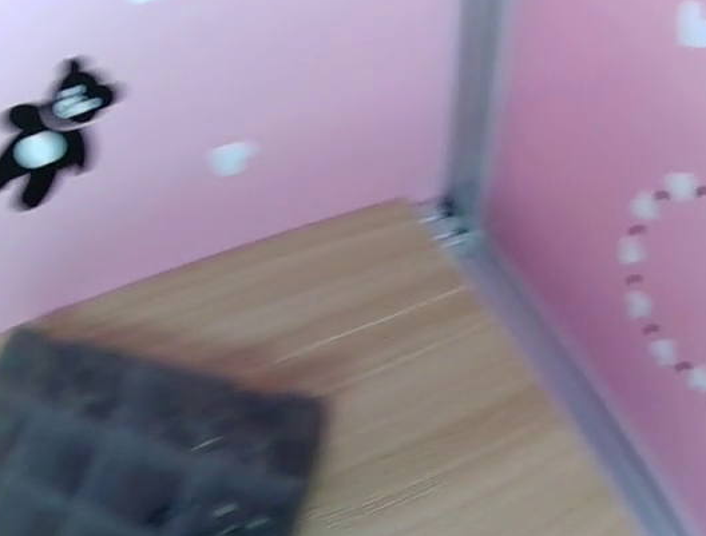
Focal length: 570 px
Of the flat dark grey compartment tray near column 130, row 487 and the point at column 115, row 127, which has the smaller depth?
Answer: the flat dark grey compartment tray near column 130, row 487
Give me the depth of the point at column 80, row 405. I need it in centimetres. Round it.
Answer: about 38 centimeters
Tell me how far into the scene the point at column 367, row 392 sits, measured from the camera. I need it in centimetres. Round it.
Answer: about 46 centimeters
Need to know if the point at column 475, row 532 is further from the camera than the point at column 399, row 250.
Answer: no
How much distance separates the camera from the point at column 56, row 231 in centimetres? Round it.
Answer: about 47 centimeters
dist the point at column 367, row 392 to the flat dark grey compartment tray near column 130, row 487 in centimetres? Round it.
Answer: about 21 centimeters
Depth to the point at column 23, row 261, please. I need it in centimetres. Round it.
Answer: about 47 centimeters
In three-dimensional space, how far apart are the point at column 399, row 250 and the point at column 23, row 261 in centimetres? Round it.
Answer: about 38 centimeters
